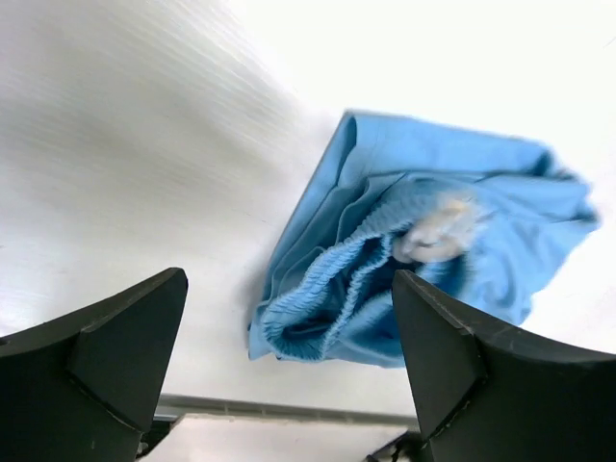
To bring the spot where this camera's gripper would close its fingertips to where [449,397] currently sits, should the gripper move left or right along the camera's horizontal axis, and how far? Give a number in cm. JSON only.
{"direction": "right", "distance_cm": 4.2}

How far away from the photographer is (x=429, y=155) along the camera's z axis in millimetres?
256

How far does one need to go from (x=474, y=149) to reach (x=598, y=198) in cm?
17.5

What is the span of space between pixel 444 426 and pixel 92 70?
0.197 metres

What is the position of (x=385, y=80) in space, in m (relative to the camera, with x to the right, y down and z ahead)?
(0.048, -0.087, 0.213)

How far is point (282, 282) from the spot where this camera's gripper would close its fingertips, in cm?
13.2

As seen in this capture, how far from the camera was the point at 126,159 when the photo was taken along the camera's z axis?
0.204 m

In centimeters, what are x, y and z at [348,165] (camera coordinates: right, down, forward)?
(3.1, -4.5, 24.2)

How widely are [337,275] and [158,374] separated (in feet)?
0.548

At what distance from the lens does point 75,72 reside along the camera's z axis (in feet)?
0.559

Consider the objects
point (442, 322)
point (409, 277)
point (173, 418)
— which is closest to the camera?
point (442, 322)

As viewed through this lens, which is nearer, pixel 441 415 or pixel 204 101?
pixel 441 415

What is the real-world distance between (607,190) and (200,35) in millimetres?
369

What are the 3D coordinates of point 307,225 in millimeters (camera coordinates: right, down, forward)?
(5, -6, 267)

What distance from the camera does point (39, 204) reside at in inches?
8.17

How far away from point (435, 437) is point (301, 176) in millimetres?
170

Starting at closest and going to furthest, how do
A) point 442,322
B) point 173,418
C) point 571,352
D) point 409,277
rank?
point 571,352
point 442,322
point 409,277
point 173,418

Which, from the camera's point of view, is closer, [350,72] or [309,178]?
[350,72]

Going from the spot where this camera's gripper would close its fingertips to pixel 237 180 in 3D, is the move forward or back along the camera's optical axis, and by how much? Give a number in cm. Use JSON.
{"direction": "forward", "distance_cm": 8.1}

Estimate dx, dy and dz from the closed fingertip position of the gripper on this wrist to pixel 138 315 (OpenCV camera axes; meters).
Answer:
(-0.042, 0.007, -0.040)

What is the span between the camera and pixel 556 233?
306 millimetres

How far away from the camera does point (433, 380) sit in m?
0.104

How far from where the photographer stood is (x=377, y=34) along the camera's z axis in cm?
19.5

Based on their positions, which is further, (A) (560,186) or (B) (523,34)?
(A) (560,186)

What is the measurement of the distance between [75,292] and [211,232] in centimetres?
10.2

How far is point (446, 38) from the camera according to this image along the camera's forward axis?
20.6 cm

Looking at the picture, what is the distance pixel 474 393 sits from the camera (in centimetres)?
7.9
